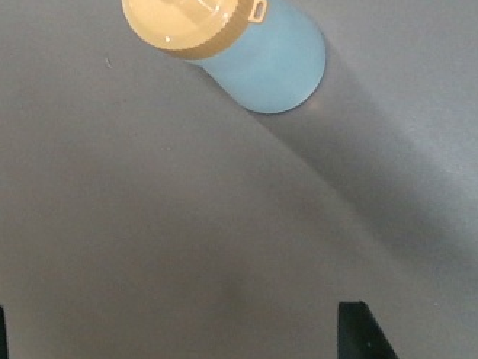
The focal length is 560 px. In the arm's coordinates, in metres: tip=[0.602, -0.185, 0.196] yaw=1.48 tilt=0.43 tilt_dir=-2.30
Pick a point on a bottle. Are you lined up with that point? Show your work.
Bottle: pixel (228, 34)
Spot straight below the gripper: (304, 242)
Gap right in the image ≈ 0.001 m
Gap up in the image ≈ 0.096 m
Image right, in the arm's axes = (cos(yaw), sin(yaw)) = (cos(1.48), sin(1.48)) = (0.091, 0.996)
Image up, in the arm's axes = (-sin(yaw), cos(yaw)) = (-0.996, 0.091)
Move = gap right × image right + gap up × image up = 0.001 × (0.091, 0.996) + 0.096 × (-0.996, 0.091) = (-0.096, 0.010) m
Target = tip + move = (0.602, -0.185) + (-0.096, 0.010) = (0.506, -0.175) m
Length of the move = √((-0.096)² + 0.010²) = 0.097 m
Lined up (within 0.02 m)? 0.097 ≥ 0.02, so no
